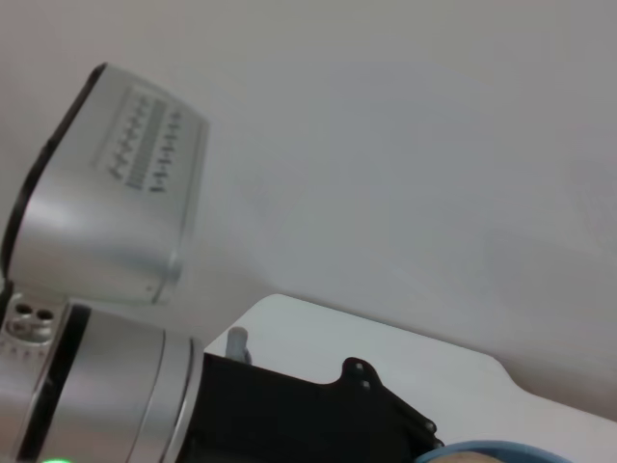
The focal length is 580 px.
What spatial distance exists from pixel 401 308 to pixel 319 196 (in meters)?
0.136

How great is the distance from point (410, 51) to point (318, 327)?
1.127ft

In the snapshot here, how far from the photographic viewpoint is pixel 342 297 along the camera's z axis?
0.610 meters

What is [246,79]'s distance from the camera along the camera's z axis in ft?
1.533

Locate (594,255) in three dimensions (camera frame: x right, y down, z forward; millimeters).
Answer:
(183, 15, 386)

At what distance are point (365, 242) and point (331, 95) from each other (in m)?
0.151

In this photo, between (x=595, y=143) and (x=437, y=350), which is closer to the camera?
(x=595, y=143)

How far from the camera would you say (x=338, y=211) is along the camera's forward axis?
515 mm

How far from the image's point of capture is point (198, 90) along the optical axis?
1.696 ft

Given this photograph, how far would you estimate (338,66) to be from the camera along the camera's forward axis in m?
0.401

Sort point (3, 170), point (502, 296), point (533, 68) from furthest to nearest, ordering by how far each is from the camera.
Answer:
point (3, 170) → point (502, 296) → point (533, 68)

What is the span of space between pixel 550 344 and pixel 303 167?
24.6cm

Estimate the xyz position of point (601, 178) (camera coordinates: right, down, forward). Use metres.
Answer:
(0.168, -0.032, 0.347)

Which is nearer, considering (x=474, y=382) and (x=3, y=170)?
(x=474, y=382)

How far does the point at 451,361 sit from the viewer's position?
20.68 inches

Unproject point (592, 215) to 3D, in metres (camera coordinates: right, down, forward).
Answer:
(0.173, -0.011, 0.367)

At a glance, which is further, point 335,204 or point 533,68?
point 335,204

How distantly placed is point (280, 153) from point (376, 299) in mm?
175

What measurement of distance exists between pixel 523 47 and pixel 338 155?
0.175 m

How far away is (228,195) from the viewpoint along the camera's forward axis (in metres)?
0.613

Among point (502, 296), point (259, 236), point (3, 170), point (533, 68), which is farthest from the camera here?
point (3, 170)

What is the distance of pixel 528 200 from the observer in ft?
1.258

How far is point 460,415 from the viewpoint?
1.563ft
